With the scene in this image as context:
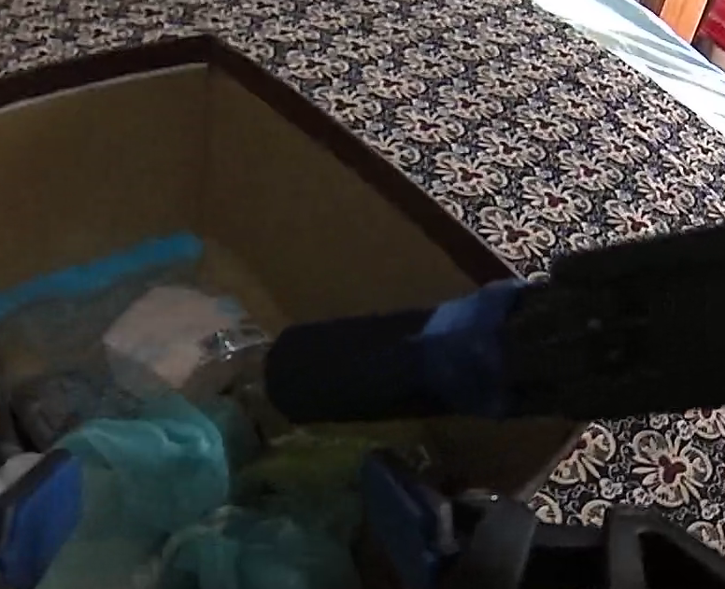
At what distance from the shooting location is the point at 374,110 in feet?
1.443

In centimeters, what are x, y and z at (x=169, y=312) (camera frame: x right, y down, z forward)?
(-7.3, 0.7, 25.9)

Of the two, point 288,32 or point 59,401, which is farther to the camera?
point 288,32

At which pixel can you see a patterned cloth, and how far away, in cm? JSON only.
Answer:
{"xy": [542, 115], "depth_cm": 47.3}

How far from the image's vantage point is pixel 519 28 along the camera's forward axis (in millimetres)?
564

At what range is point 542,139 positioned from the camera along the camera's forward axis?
452 millimetres

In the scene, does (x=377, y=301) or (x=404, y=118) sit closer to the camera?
(x=377, y=301)

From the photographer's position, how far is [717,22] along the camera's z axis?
1756 mm

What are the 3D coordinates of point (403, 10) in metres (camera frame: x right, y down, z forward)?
(0.040, -0.235, 0.548)

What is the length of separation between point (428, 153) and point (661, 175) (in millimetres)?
174

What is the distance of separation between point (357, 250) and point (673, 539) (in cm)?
17.2

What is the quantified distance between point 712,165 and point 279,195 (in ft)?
1.218

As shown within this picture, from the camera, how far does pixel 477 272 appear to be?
0.205 meters

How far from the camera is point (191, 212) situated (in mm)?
313

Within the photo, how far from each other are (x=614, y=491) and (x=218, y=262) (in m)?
0.210

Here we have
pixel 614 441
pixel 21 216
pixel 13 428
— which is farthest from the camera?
pixel 614 441

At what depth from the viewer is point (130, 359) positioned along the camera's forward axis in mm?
237

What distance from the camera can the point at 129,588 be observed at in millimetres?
162
